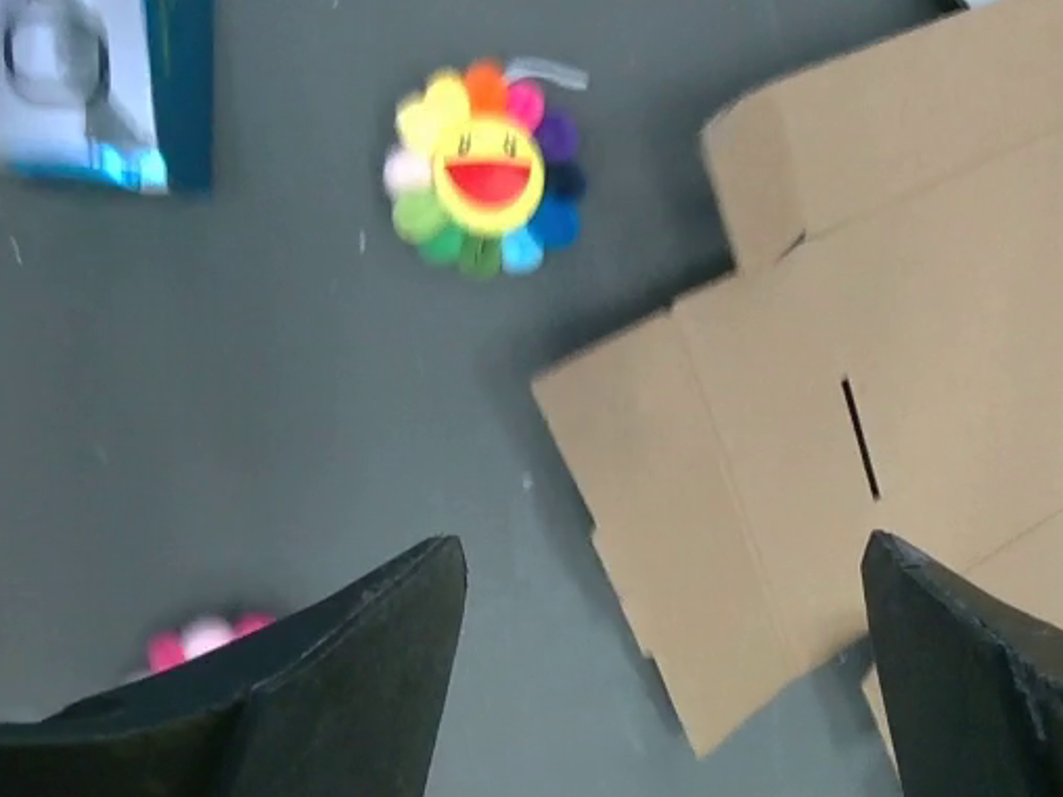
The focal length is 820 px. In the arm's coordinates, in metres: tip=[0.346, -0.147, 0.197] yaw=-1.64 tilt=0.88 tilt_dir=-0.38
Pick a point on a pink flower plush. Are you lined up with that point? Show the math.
Pink flower plush: pixel (164, 649)
Where the gripper would land if lowered straight down: (507, 476)
Offset right in the picture ≈ -0.118 m
Offset up in the picture ≈ -0.055 m
Picture right, in the arm's axes = (cos(yaw), sin(yaw)) = (cos(-1.64), sin(-1.64)) = (-0.069, -0.998)
Picture up, in the arm's axes = (-sin(yaw), cos(yaw)) = (0.998, -0.069)
Move = offset right * picture right + offset up * picture up = -0.118 * (-0.069, -0.998) + (-0.055) * (0.998, -0.069) = (-0.047, 0.122) m
Goal = tip + move = (0.346, -0.147) + (-0.047, 0.122) = (0.299, -0.025) m
Length of the move = sqrt((-0.047)^2 + 0.122^2) = 0.131 m
Lined up (within 0.02 m)? 0.131 >= 0.02, so no
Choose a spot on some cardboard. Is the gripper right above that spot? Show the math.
Cardboard: pixel (1005, 325)
Where the gripper would land if lowered straight down: (507, 476)
Offset right in the picture ≈ 0.228 m
Offset up in the picture ≈ 0.065 m
Picture right, in the arm's axes = (cos(yaw), sin(yaw)) = (cos(-1.64), sin(-1.64)) = (-0.069, -0.998)
Picture up, in the arm's axes = (-sin(yaw), cos(yaw)) = (0.998, -0.069)
Move = offset right * picture right + offset up * picture up = 0.228 * (-0.069, -0.998) + 0.065 * (0.998, -0.069) = (0.049, -0.232) m
Goal = tip + move = (0.346, -0.147) + (0.049, -0.232) = (0.395, -0.379) m
Length of the move = sqrt(0.049^2 + (-0.232)^2) = 0.237 m
Lined up (within 0.02 m)? 0.237 >= 0.02, so no
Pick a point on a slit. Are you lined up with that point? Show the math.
Slit: pixel (846, 388)
Where the gripper would land if lowered straight down: (507, 476)
Offset right in the picture ≈ 0.139 m
Offset up in the picture ≈ 0.035 m
Picture right, in the arm's axes = (cos(yaw), sin(yaw)) = (cos(-1.64), sin(-1.64)) = (-0.069, -0.998)
Picture up, in the arm's axes = (-sin(yaw), cos(yaw)) = (0.998, -0.069)
Move = offset right * picture right + offset up * picture up = 0.139 * (-0.069, -0.998) + 0.035 * (0.998, -0.069) = (0.025, -0.141) m
Goal = tip + move = (0.346, -0.147) + (0.025, -0.141) = (0.371, -0.288) m
Length of the move = sqrt(0.025^2 + (-0.141)^2) = 0.143 m
Lined up (within 0.02 m)? 0.143 >= 0.02, so no
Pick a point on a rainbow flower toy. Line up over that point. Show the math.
Rainbow flower toy: pixel (484, 178)
Where the gripper would land if lowered straight down: (507, 476)
Offset right in the picture ≈ -0.011 m
Offset up in the picture ≈ 0.106 m
Picture right, in the arm's axes = (cos(yaw), sin(yaw)) = (cos(-1.64), sin(-1.64)) = (-0.069, -0.998)
Picture up, in the arm's axes = (-sin(yaw), cos(yaw)) = (0.998, -0.069)
Move = offset right * picture right + offset up * picture up = -0.011 * (-0.069, -0.998) + 0.106 * (0.998, -0.069) = (0.107, 0.004) m
Goal = tip + move = (0.346, -0.147) + (0.107, 0.004) = (0.453, -0.143) m
Length of the move = sqrt(0.107^2 + 0.004^2) = 0.107 m
Lined up before the move (within 0.02 m)? 0.107 >= 0.02, so no
